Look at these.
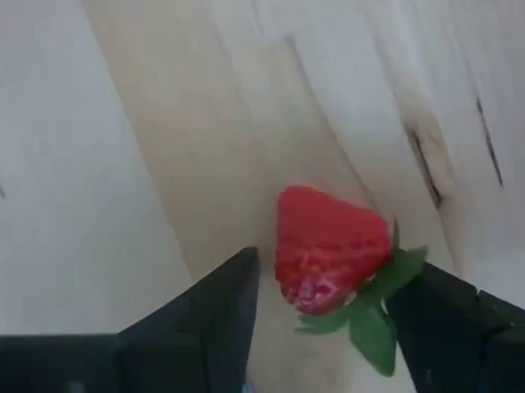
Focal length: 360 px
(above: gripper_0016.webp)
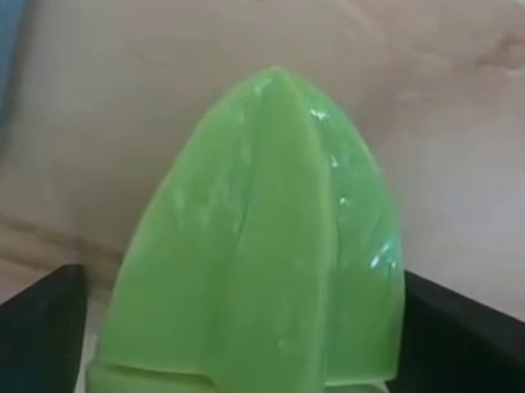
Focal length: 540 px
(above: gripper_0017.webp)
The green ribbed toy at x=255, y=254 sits 7.7 centimetres from the camera.
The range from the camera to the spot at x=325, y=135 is 8.0 centimetres.
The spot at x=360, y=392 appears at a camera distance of 8.8 centimetres.
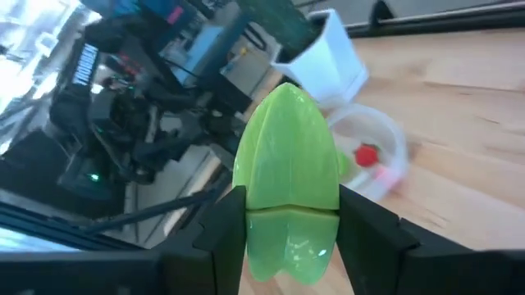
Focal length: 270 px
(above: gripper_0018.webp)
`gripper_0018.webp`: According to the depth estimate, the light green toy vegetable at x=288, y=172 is 9.2 centimetres from the camera.
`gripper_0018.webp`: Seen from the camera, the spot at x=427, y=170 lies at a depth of 34.2 centimetres.
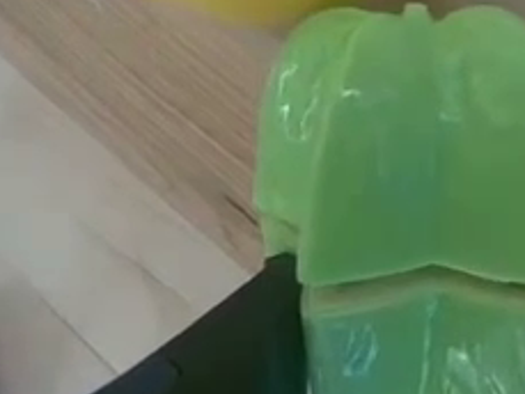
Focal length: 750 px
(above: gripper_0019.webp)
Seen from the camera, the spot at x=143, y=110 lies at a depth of 16.0 centimetres.
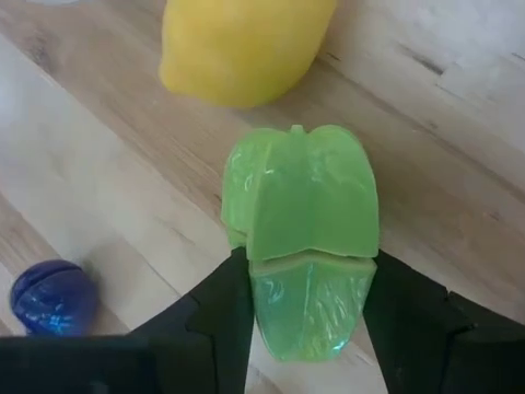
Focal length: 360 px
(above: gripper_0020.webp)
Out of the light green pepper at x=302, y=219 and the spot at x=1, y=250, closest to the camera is the light green pepper at x=302, y=219.
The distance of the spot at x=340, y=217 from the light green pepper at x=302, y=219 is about 0.9 centimetres.
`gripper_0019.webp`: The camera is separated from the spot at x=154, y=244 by 16.6 centimetres.
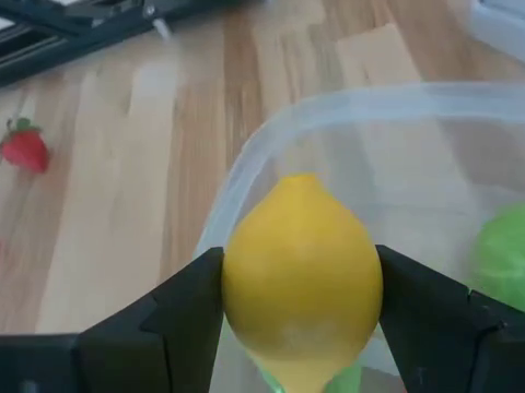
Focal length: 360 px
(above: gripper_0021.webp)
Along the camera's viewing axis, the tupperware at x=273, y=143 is 17.1 centimetres out.
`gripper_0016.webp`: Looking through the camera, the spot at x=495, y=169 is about 10.6 centimetres away.
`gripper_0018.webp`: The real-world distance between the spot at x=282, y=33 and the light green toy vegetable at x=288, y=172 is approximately 42.1 centimetres.
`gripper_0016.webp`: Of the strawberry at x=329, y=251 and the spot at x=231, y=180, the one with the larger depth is the spot at x=231, y=180.
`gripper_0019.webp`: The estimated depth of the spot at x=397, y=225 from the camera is 8.7 centimetres.
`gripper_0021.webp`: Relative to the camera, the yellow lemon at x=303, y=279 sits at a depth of 7.8 centimetres.
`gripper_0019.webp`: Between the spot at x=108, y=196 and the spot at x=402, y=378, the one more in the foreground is the spot at x=402, y=378.
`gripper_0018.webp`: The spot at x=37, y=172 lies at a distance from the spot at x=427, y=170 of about 410.4 centimetres.
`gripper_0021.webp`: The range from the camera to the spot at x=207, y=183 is 23.3 centimetres.
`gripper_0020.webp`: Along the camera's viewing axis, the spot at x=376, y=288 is 9.0 centimetres out.
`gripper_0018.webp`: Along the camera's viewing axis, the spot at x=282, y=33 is 45.8 centimetres out.
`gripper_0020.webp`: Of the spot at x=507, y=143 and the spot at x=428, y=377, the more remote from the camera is the spot at x=507, y=143.
